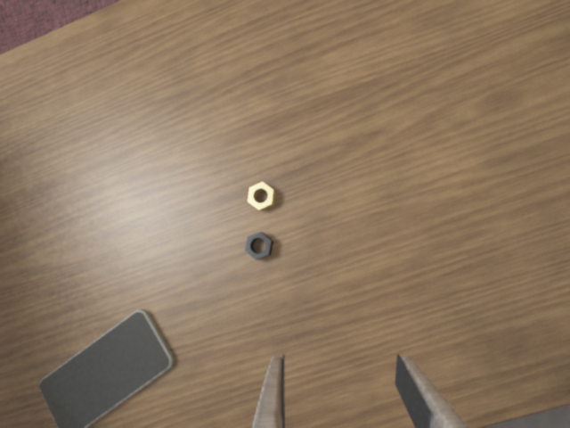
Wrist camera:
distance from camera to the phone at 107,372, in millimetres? That's 366mm.
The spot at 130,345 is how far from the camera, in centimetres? Depth: 36.6cm.
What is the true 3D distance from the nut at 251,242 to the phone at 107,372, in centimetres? Close to 21.0cm.
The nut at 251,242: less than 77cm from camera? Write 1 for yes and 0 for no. 1
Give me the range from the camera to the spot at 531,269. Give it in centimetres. Looks like 32.3cm.
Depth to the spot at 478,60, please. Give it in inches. 13.9in.
